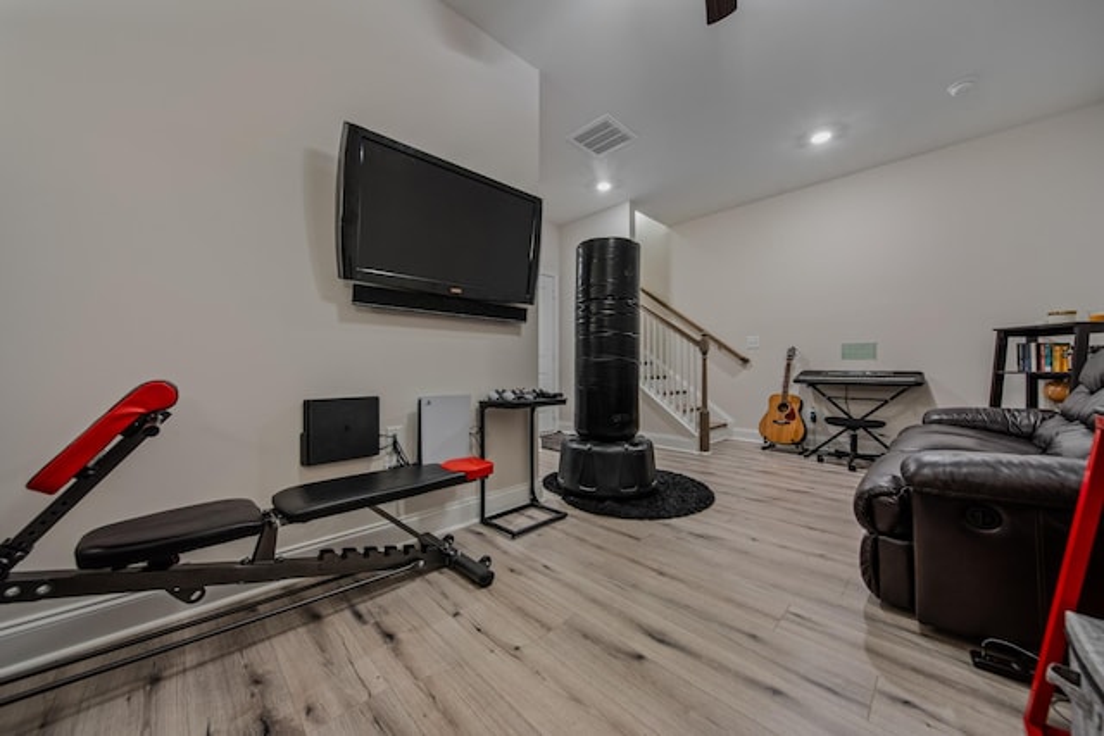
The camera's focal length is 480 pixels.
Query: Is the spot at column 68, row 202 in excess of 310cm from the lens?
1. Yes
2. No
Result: 2
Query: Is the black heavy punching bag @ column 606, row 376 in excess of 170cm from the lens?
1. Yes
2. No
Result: 1
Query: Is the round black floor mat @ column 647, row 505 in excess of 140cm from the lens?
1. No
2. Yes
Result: 2
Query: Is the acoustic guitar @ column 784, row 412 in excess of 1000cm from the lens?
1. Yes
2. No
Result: 2
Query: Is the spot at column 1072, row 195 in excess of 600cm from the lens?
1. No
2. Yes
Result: 1
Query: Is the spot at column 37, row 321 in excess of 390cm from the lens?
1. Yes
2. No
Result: 2
